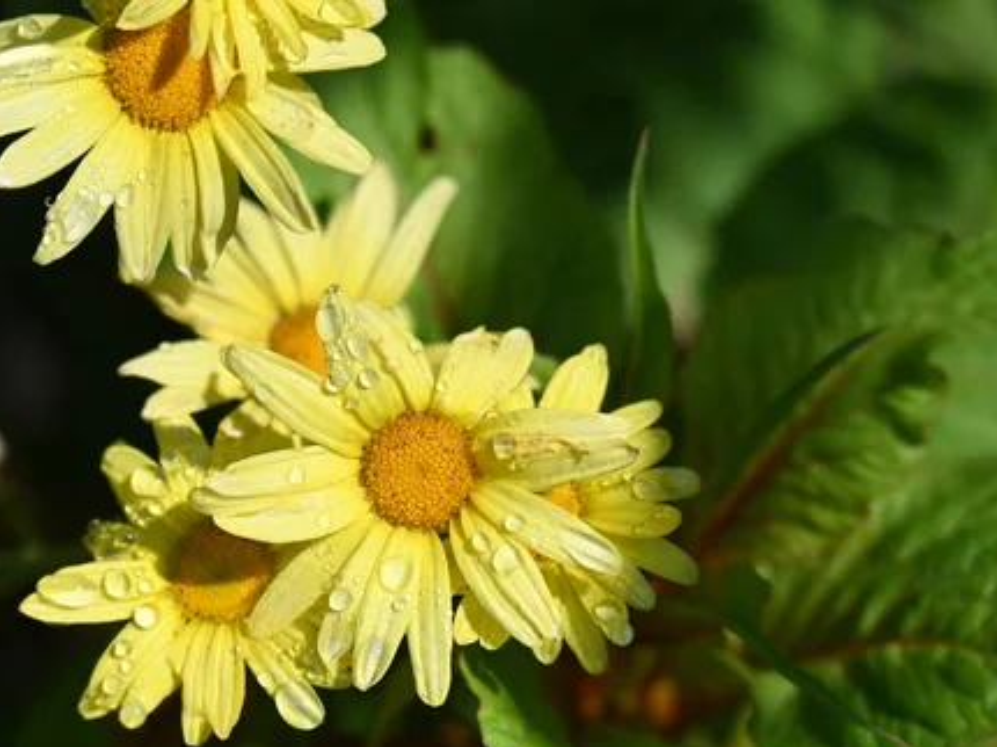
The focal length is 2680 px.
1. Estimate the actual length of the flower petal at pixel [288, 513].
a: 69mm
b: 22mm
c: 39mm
b
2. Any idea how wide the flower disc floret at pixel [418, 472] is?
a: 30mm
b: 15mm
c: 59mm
b
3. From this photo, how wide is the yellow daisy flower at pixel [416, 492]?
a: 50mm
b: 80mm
a
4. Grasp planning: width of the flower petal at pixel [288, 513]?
6mm
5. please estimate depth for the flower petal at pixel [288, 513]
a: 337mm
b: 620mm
a
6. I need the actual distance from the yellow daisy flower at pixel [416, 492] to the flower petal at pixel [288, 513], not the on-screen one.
17mm
